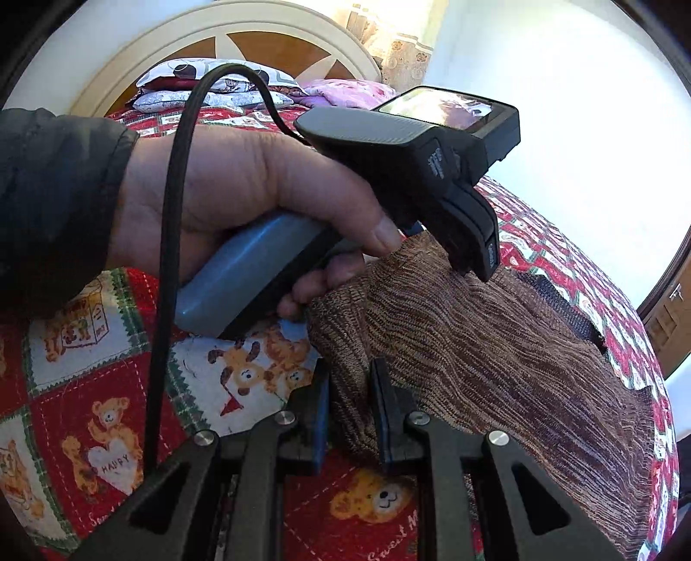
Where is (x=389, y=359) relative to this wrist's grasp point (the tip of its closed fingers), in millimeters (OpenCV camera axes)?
(20, -5, 2)

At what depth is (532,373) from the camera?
5.25 inches

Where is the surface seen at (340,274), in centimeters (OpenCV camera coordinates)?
(-0.3, -1.1, 12.6)

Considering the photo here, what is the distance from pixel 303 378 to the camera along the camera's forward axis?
0.388 ft

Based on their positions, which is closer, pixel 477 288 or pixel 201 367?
pixel 201 367

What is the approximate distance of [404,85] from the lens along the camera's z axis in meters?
1.370

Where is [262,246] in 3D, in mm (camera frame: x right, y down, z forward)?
(-33, -19, 97)

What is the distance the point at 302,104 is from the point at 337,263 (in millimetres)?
1173

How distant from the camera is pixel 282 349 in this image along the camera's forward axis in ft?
0.415

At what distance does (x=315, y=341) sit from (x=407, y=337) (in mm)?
49

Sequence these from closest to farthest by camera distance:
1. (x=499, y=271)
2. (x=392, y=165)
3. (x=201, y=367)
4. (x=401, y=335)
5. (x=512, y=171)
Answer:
(x=392, y=165), (x=201, y=367), (x=401, y=335), (x=499, y=271), (x=512, y=171)

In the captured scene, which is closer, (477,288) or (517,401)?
(517,401)

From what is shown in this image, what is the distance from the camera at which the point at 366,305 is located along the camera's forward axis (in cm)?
15.6

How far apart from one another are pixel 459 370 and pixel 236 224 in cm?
13.1

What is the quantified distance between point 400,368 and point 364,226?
0.072m

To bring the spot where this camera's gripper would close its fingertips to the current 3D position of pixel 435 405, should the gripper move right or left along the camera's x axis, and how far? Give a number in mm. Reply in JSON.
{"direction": "right", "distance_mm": 41}

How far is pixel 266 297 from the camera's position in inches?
4.51

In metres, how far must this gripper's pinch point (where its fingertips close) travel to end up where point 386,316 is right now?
0.039

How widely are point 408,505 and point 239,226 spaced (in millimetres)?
136

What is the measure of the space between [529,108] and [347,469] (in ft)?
7.974

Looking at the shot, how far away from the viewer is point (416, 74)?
134.3 centimetres

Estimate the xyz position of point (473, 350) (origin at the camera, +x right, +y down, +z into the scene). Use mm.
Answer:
(74, 31, 143)

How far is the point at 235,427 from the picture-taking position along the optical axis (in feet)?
0.304

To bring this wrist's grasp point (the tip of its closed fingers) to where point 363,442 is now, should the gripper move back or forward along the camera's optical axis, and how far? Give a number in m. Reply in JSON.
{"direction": "back", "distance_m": 0.034}

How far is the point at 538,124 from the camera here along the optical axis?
1325 millimetres

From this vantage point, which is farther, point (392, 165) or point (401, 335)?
point (401, 335)

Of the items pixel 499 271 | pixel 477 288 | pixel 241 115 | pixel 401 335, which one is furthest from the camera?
pixel 241 115
